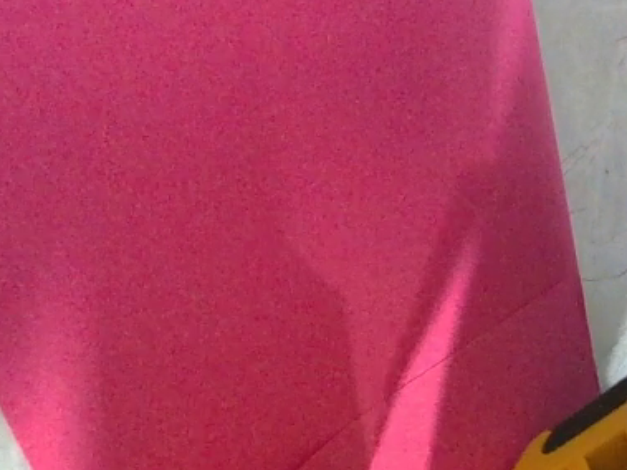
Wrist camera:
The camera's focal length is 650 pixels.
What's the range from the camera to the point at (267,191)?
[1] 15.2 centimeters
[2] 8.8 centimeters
2
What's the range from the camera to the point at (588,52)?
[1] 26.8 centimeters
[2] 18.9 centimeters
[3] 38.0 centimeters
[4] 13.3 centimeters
4
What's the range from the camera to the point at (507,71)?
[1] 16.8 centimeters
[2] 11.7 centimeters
2
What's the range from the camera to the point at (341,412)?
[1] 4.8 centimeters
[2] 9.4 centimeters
2
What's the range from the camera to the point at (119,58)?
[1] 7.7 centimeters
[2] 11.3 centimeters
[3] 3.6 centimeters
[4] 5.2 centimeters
1
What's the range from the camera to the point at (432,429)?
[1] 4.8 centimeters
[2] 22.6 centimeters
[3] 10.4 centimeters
3
